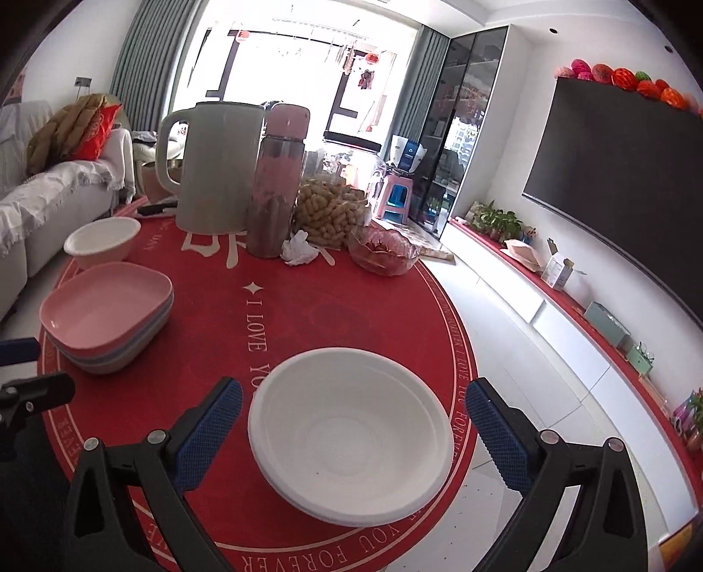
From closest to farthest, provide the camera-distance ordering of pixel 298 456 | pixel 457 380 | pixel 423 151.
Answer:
pixel 298 456, pixel 457 380, pixel 423 151

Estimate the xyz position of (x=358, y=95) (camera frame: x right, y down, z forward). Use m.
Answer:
(0.067, -3.014, 3.144)

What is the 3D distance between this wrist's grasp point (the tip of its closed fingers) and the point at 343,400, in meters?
0.078

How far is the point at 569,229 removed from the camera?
128.6 cm

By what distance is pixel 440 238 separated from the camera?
224.7 cm

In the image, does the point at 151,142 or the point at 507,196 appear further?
the point at 507,196

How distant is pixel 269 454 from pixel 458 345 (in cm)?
28.7

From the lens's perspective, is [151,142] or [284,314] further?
[151,142]

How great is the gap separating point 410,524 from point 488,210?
216.2 cm

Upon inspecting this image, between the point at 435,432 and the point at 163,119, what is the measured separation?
0.573m

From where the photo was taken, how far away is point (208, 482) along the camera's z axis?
129mm

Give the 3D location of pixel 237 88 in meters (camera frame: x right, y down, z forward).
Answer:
(-1.700, -3.081, 2.749)

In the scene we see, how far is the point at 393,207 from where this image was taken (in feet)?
8.317

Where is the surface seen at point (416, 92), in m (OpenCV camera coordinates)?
(0.651, -2.180, 2.169)

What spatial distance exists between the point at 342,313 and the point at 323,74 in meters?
4.240

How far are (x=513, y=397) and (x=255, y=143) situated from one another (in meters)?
1.165

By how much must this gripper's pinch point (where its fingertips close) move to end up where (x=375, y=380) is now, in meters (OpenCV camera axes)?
(0.015, 0.023, 0.068)

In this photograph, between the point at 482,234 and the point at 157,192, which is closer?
the point at 157,192

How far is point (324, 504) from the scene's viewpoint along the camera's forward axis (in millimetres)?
107

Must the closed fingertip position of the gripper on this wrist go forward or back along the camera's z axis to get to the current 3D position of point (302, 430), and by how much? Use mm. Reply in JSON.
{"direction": "forward", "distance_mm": 42}

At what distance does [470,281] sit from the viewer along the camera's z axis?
1.803 metres

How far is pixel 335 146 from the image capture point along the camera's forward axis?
41.9 cm

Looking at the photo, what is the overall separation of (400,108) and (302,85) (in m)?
1.823

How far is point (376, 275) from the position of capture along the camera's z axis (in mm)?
449

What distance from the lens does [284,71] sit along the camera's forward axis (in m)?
2.771

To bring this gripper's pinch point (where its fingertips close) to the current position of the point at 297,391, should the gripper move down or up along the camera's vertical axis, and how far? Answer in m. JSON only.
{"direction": "down", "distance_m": 0.027}

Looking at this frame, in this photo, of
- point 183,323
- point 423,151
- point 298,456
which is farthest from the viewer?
point 423,151
